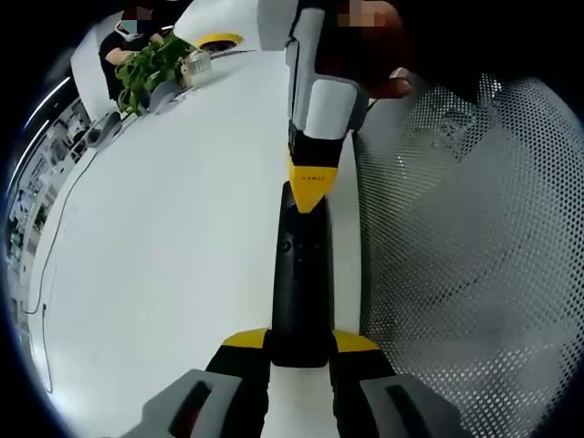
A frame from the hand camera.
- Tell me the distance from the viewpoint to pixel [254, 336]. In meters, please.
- around 0.086 m
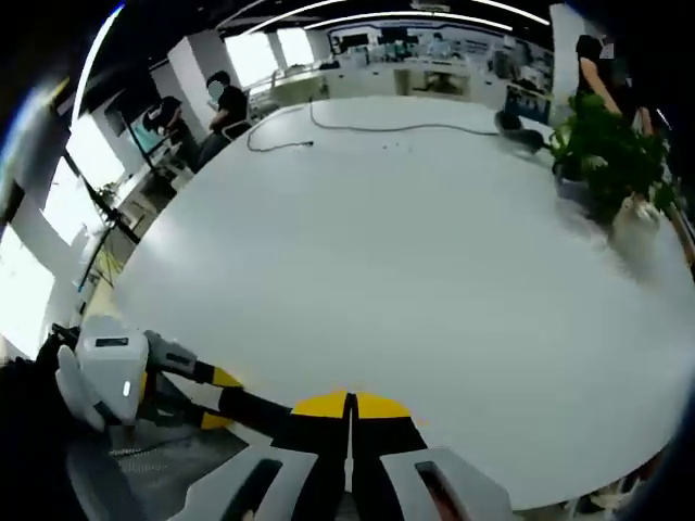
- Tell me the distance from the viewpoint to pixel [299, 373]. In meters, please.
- around 0.228 m
